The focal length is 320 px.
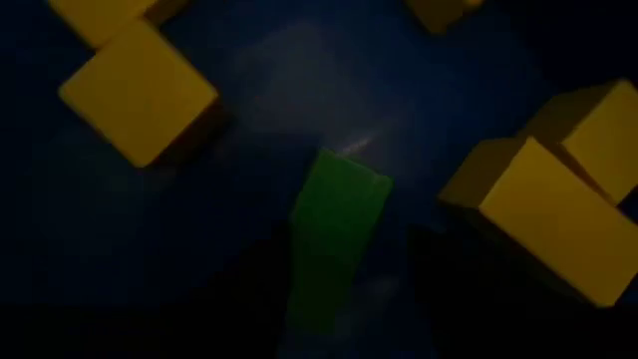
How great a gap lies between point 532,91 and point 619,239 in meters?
0.06

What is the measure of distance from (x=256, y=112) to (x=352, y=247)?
5.9 centimetres

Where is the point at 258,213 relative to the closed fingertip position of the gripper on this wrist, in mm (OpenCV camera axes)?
(-33, -8, 9)

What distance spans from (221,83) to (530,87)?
0.388ft

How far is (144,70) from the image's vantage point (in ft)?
0.28

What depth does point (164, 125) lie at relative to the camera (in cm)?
8.5

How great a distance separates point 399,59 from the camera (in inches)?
4.74

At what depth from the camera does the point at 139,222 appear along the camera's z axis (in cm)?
11.5

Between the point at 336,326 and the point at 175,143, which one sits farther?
the point at 336,326

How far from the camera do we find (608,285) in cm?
9.7

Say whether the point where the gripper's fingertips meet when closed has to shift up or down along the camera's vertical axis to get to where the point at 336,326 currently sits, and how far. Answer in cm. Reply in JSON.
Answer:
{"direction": "down", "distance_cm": 3.6}

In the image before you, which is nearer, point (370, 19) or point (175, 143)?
point (175, 143)

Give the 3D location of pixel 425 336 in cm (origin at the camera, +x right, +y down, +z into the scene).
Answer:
(4.1, 6.0, 12.6)

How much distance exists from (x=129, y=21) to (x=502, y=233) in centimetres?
12.7

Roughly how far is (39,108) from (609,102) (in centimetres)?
18.5

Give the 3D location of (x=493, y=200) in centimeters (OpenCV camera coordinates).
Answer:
(5.0, 0.5, 9.4)

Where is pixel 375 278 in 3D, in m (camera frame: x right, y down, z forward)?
(0.021, 0.037, 0.123)

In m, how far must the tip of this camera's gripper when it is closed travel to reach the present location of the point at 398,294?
0.03

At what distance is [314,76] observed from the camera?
0.389 ft

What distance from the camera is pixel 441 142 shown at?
0.12 m

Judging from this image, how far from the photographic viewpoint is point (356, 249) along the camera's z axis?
4.16 inches

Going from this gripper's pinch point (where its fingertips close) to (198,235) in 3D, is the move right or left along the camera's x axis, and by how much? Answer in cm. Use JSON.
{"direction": "left", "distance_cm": 5.5}

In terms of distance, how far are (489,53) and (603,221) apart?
0.07m

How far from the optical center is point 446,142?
0.12 metres
